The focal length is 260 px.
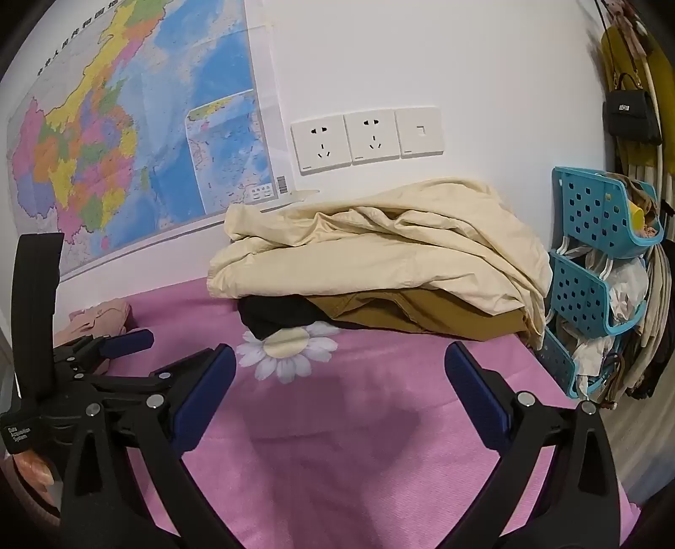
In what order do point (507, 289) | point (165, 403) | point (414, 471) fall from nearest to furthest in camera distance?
point (165, 403) < point (414, 471) < point (507, 289)

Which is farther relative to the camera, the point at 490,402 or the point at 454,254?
the point at 454,254

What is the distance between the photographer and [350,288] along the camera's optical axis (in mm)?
263

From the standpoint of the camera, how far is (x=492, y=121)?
0.337 metres

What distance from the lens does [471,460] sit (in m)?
0.147

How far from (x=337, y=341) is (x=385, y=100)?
1.208ft

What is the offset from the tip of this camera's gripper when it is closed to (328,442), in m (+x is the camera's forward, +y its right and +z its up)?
(0.070, -0.009, -0.111)

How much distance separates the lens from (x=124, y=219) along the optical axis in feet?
1.125

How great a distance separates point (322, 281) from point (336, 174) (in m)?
0.196

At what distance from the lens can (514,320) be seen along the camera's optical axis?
0.236 meters

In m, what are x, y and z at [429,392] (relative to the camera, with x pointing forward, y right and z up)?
(0.225, 0.091, -0.111)

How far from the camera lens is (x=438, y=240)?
0.830ft

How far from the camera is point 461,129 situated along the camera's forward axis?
34.6cm

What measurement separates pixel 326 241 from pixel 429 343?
0.565 feet

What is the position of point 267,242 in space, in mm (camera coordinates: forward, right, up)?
(321, -90, 48)

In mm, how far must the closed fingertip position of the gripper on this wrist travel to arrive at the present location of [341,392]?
148

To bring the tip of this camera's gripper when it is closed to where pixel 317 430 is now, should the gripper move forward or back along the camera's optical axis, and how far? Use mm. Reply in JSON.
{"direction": "forward", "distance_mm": 85}

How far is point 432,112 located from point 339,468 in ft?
1.600

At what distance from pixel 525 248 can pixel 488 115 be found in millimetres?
279

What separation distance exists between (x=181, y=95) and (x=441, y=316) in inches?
19.15

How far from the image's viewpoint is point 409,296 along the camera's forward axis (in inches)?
9.59

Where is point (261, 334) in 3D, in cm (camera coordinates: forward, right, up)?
(32.0, -9.9, -7.1)

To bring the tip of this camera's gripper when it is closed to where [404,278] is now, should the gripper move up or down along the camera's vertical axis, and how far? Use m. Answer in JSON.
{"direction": "up", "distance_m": 0.038}

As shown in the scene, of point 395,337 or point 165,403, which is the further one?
point 395,337

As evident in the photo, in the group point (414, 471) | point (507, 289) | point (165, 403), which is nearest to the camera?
point (165, 403)

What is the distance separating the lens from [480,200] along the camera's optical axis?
11.44 inches

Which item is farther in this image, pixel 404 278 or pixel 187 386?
pixel 404 278
